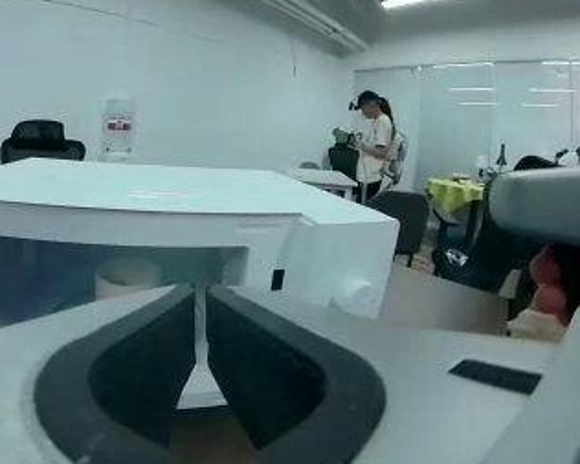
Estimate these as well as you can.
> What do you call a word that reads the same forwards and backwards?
It is called a palindrome.
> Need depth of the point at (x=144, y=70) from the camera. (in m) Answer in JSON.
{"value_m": 1.9}
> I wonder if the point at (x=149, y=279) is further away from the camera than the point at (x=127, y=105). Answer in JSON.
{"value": false}
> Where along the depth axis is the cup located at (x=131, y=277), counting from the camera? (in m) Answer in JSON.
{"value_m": 0.3}
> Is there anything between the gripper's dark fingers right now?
No, the gripper does not appear to be holding anything.
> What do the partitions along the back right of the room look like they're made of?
Glass panels
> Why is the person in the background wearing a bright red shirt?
The person's shirt is not red; it is a pale, whitish colour.
